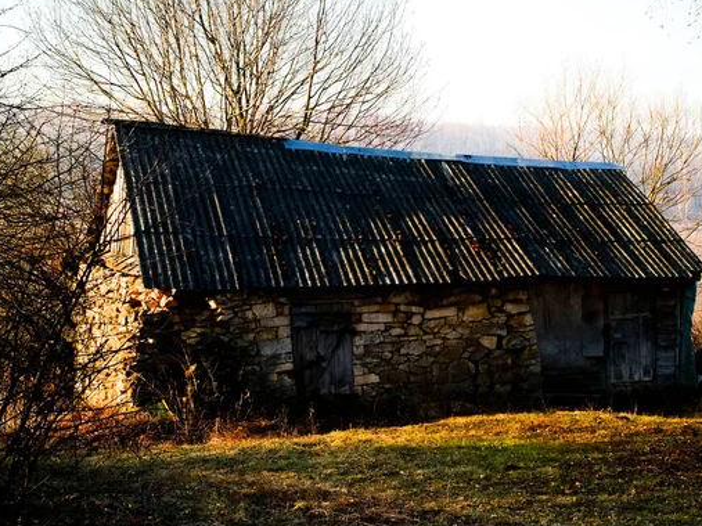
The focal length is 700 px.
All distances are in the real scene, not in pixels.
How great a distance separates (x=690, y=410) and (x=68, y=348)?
373 inches

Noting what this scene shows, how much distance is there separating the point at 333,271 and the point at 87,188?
17.6 feet

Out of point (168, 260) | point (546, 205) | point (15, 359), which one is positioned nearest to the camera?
point (15, 359)

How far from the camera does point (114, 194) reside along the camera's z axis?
443 inches

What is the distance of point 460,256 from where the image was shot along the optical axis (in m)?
10.4

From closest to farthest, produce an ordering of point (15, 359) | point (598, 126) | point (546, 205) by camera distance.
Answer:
point (15, 359), point (546, 205), point (598, 126)

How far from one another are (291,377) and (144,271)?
238cm

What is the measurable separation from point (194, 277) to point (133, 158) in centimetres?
238

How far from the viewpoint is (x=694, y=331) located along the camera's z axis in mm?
15978

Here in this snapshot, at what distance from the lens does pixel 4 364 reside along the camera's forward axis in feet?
11.2

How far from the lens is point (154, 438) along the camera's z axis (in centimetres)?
767

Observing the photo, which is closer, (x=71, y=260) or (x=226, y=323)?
(x=71, y=260)

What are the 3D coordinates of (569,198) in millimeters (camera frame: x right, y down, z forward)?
(3973, -1169, 12659)

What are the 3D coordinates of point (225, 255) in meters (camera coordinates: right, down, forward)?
(-1.65, -0.10, 9.15)

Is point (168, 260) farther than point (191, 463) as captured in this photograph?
Yes

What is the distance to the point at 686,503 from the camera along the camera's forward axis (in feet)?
16.8

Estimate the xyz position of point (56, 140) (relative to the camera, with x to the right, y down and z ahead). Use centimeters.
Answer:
(-158, -65, 374)

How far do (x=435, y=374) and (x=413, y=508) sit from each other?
16.8ft

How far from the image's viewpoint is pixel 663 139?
23.0 m

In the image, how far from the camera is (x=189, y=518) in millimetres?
4611

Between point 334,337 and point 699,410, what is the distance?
5538 mm

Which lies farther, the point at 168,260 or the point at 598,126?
the point at 598,126

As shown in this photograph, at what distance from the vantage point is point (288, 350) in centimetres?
931
